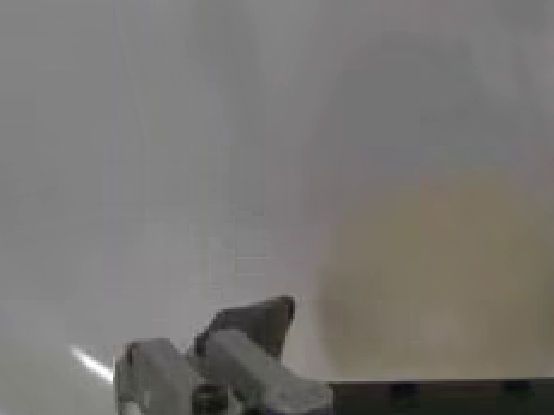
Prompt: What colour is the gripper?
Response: The gripper is grey.

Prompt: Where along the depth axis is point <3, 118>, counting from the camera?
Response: 274 mm

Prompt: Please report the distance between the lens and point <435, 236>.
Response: 266 mm

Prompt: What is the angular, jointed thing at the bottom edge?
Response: It is part of the gripper holding or carrying the camera.

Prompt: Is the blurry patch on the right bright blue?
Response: No, it's a dull tan.

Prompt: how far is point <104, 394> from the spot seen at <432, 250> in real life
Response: 118 mm

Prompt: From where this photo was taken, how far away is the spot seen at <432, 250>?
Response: 267 mm

